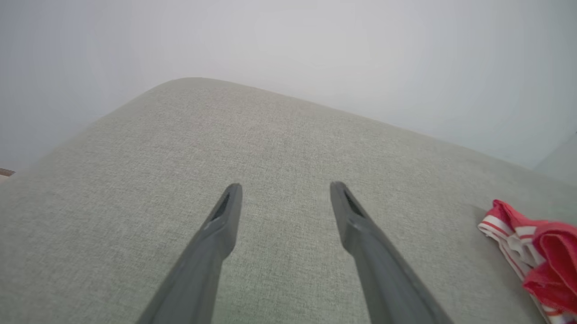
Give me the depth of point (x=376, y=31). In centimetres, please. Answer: 49.3
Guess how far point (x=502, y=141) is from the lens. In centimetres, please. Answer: 60.8
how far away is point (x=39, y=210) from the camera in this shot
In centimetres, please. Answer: 17.1
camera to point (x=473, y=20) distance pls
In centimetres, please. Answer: 45.7
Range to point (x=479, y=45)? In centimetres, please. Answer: 48.4
